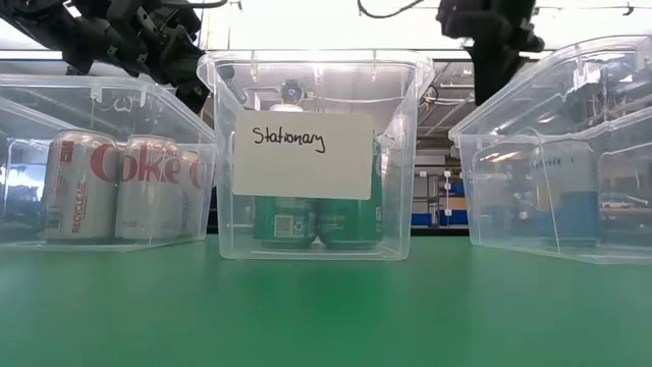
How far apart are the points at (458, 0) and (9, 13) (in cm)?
53.7
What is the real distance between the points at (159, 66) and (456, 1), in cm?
38.6
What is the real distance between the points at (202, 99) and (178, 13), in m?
0.12
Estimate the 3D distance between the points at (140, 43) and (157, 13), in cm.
8.5
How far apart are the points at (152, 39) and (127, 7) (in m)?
0.06
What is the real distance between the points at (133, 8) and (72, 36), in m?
0.15
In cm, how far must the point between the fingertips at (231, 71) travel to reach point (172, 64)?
6.7
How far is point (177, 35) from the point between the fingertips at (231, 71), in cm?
7.2
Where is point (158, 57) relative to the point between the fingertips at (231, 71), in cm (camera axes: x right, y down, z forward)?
-8.5, -1.3, -1.2
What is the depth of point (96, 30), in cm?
40.8
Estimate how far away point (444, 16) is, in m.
0.43
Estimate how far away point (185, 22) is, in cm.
44.4
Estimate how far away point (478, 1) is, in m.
0.41
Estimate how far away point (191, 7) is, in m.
0.44
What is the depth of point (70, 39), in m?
0.42
